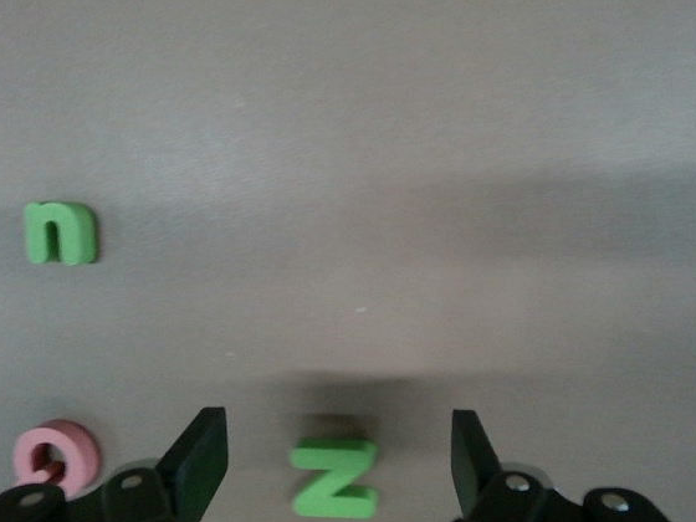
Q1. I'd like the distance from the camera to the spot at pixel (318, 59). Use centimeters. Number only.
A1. 17.1

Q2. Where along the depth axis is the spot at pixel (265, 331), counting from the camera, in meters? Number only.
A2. 0.189

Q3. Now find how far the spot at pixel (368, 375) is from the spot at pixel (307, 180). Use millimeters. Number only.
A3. 78

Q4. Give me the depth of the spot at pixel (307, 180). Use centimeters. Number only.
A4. 17.8

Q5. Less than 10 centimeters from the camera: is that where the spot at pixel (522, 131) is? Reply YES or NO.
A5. NO

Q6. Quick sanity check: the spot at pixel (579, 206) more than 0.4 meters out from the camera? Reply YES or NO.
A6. NO

